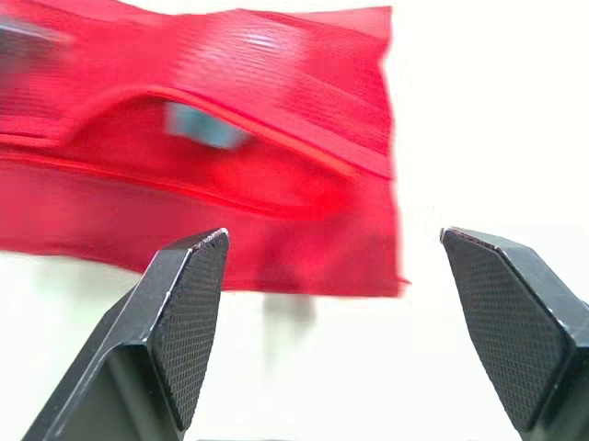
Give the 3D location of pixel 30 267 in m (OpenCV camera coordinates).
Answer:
(-0.103, 0.019, 0.136)

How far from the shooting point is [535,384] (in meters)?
0.064

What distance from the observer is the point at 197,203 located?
0.452 feet

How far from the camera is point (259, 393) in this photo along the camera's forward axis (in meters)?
0.121

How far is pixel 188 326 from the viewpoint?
6.9 cm

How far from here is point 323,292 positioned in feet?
0.426

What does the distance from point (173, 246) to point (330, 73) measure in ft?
0.383

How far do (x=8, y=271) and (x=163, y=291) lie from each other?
0.113 meters

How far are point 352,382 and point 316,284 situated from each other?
0.117ft

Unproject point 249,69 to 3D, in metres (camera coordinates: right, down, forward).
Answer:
(-0.019, -0.058, 0.141)

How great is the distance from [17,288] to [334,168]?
0.127 m

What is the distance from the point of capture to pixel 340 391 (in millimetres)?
121

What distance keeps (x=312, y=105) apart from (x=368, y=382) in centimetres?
10.6

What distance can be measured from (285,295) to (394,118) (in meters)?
0.102

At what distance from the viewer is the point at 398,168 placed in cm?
15.9

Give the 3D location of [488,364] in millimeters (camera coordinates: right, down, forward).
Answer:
(43, 33, 79)

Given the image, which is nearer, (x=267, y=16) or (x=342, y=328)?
(x=342, y=328)

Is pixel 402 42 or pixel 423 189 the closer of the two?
pixel 423 189

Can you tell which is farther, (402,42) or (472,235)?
(402,42)

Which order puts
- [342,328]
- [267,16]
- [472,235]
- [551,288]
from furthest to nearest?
[267,16] > [342,328] > [472,235] > [551,288]

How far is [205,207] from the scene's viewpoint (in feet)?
0.453

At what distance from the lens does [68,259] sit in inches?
5.29

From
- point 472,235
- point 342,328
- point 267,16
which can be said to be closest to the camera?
point 472,235
